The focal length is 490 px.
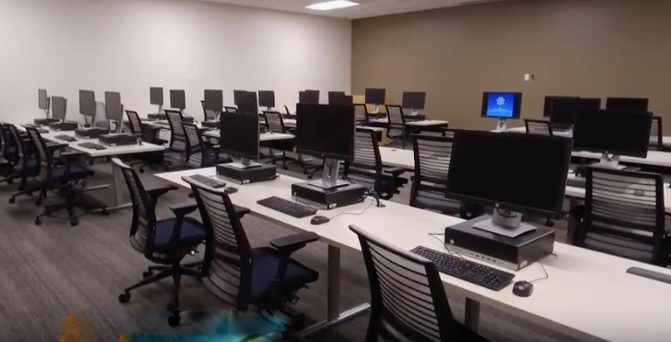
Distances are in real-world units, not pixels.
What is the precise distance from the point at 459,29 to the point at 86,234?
871 centimetres

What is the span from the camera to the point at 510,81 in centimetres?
999

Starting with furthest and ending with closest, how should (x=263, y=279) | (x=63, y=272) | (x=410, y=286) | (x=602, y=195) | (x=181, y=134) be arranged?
(x=181, y=134)
(x=63, y=272)
(x=602, y=195)
(x=263, y=279)
(x=410, y=286)

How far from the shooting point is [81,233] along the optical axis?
4613 millimetres

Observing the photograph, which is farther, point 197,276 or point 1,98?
point 1,98

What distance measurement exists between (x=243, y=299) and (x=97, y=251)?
2.45m

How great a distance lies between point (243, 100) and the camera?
7645mm

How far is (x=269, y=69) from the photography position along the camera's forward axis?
11.2 meters

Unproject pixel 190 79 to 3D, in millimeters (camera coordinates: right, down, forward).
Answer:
(-2922, -1839, 9945)

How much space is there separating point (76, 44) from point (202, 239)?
22.7 feet

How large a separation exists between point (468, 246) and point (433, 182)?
1.85 m

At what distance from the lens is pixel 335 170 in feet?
9.94

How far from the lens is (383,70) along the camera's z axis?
40.5 ft

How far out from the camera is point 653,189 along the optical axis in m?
2.77

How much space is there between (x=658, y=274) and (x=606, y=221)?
4.05ft

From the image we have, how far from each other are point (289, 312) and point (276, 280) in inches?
30.1

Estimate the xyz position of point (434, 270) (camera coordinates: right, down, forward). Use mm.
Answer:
(291, 293, 1453)

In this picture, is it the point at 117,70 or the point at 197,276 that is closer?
the point at 197,276

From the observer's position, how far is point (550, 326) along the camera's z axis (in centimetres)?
152

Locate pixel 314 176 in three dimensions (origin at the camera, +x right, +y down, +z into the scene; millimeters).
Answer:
(-306, 78, 7125)

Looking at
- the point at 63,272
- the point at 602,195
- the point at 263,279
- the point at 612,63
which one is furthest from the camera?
the point at 612,63

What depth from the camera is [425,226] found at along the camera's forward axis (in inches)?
97.3
